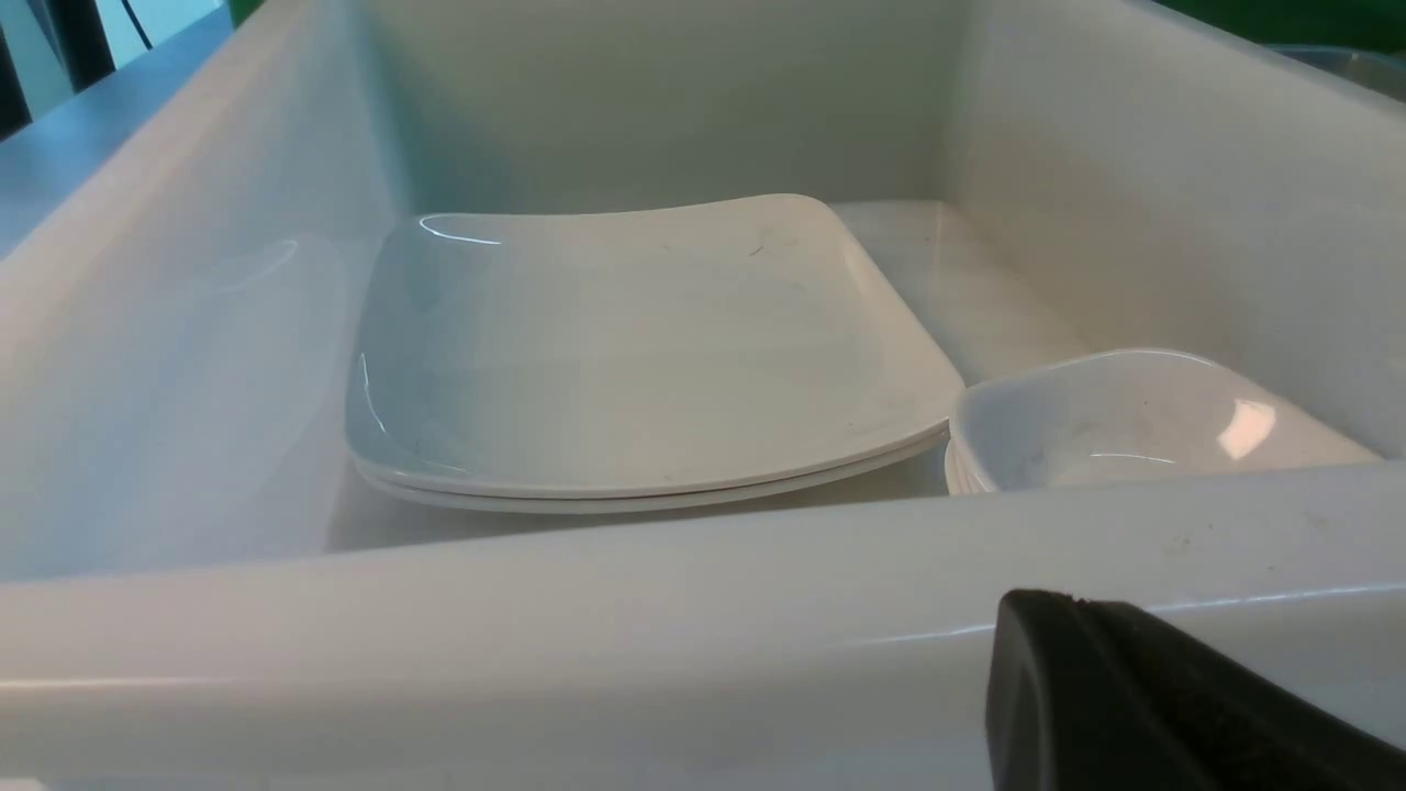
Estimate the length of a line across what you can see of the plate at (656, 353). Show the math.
Actual span ~ 23.3 cm
Edges: (352, 366), (926, 333)
Span in the image = sqrt((926 - 352)**2 + (366 - 333)**2) = 575 px
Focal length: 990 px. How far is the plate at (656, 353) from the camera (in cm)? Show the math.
Depth = focal length * actual span / span in the image = 990 * 23.3 / 575 = 40.1 cm
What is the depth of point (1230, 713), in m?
0.074
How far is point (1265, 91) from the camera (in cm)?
35.5
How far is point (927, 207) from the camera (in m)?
0.604
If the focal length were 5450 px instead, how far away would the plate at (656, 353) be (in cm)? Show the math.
Depth = focal length * actual span / span in the image = 5450 * 23.3 / 575 = 220.8 cm
